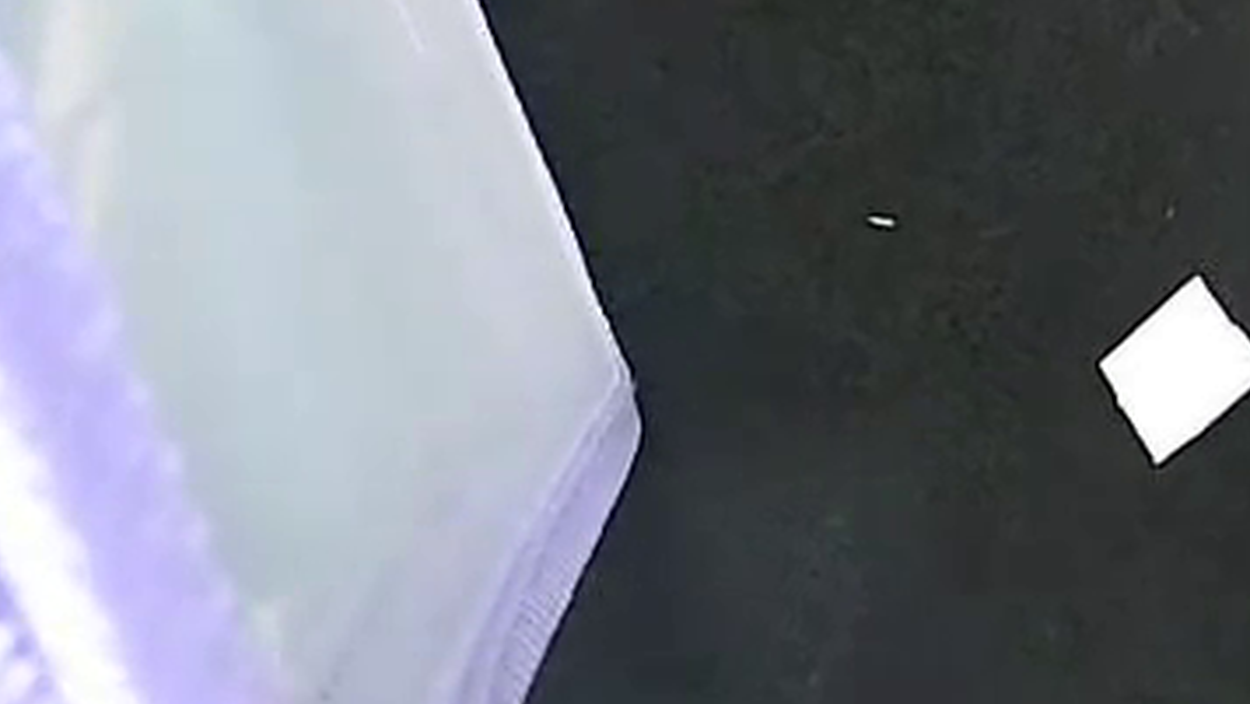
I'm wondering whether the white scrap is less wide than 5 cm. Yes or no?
Yes.
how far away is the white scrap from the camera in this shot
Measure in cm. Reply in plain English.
Somewhere near 27.3 cm.
